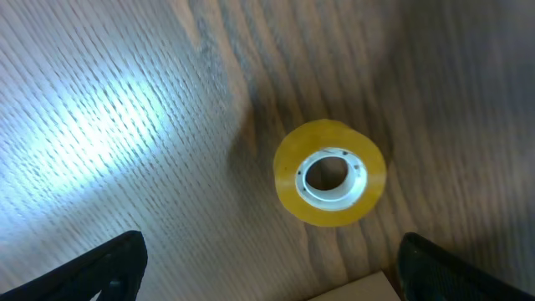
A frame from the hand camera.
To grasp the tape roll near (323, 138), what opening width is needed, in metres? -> 0.058
